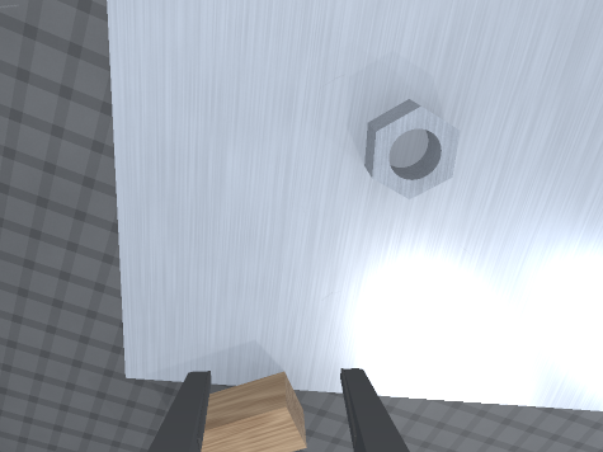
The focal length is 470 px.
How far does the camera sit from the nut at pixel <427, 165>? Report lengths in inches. About 9.4 inches
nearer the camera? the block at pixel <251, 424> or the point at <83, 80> The point at <83, 80>
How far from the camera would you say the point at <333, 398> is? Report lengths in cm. About 31.2 centimeters
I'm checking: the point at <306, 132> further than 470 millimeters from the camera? No
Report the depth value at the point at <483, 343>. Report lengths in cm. About 30.0 centimeters
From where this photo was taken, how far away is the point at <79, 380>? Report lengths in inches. About 11.6 inches
